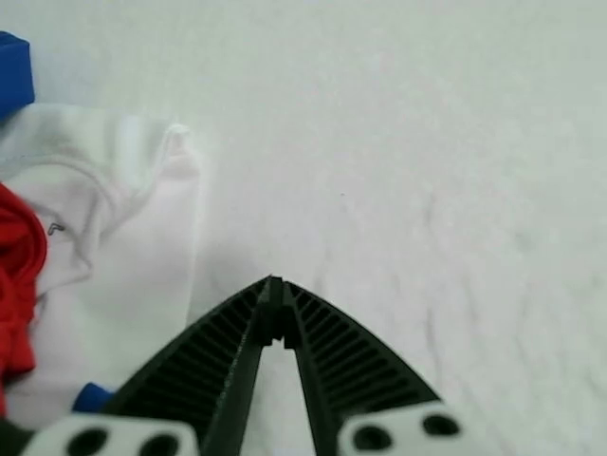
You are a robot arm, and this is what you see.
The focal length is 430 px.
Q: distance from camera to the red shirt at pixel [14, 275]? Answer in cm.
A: 13.2cm or so.
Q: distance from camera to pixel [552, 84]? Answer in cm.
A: 17.3cm or so.
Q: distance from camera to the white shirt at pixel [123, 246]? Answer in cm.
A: 15.3cm or so.
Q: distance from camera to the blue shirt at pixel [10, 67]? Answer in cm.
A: 15.4cm or so.
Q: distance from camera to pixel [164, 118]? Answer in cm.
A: 17.7cm or so.
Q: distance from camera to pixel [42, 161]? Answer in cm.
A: 15.0cm or so.
